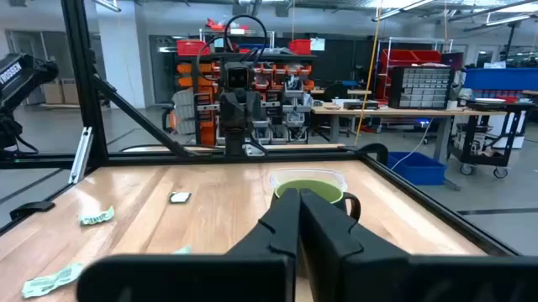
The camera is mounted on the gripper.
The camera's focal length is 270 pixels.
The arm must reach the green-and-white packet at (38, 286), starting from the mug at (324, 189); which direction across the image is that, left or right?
left
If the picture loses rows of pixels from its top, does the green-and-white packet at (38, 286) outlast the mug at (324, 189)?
yes
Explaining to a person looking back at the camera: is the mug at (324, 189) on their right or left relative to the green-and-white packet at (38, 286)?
left
